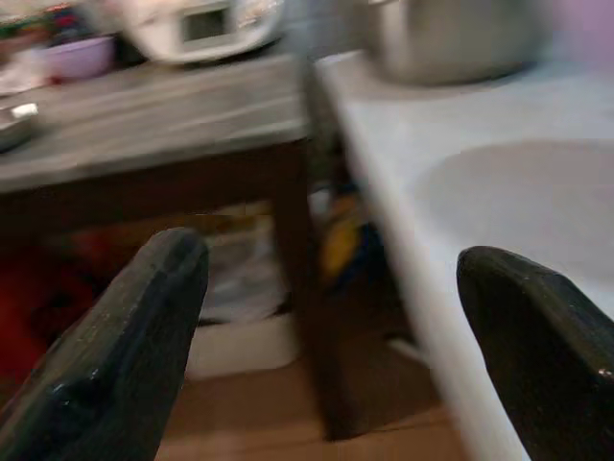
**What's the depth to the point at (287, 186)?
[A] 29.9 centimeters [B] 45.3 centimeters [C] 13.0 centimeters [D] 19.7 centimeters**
B

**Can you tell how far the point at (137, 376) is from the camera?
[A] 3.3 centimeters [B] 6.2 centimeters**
B

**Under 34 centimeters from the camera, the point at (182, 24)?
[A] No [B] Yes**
A

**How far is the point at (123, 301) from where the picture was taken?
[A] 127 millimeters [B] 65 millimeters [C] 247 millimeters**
B

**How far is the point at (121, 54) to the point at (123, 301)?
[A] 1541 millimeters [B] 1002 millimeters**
B

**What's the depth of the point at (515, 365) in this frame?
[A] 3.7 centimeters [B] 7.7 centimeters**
B

